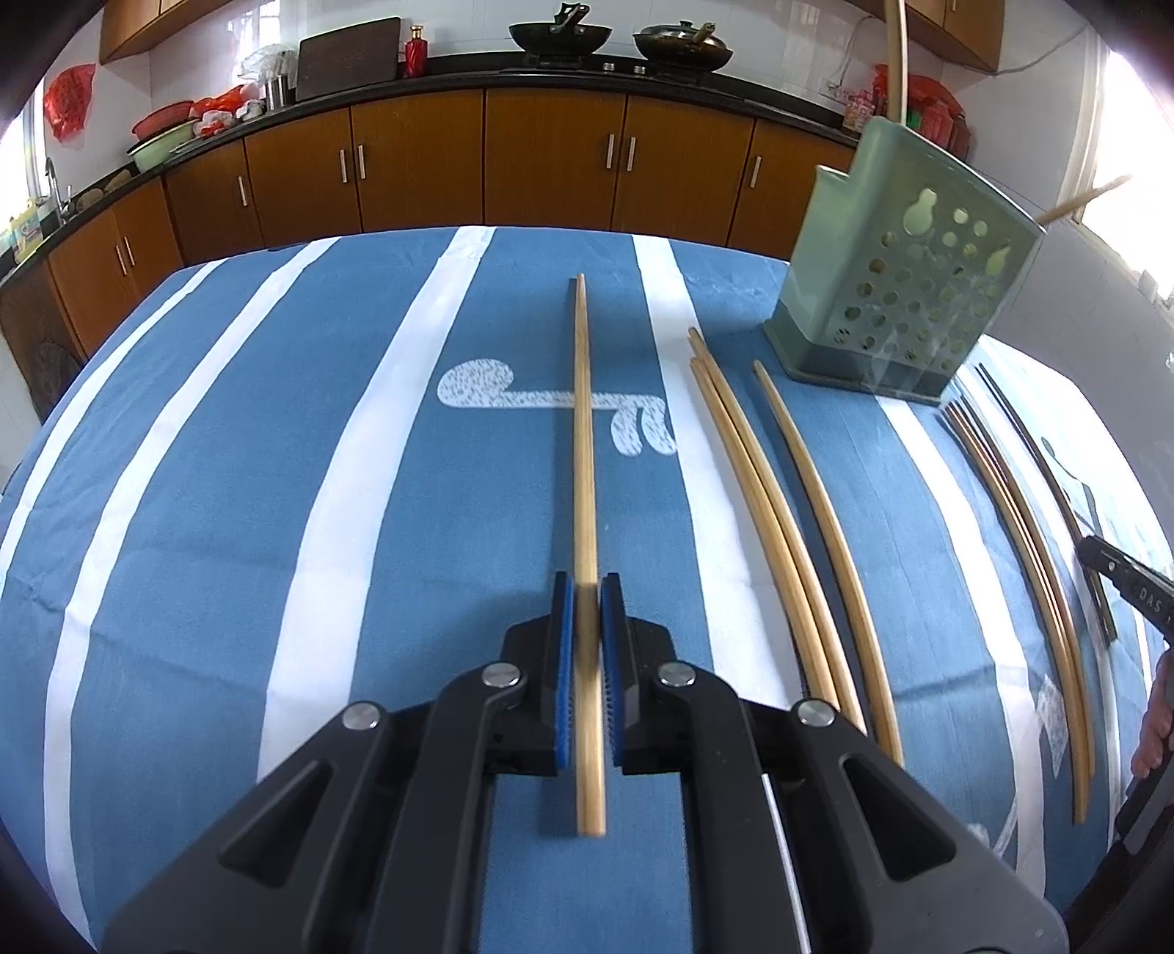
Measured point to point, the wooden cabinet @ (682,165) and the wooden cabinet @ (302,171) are 111.8 cm apart.
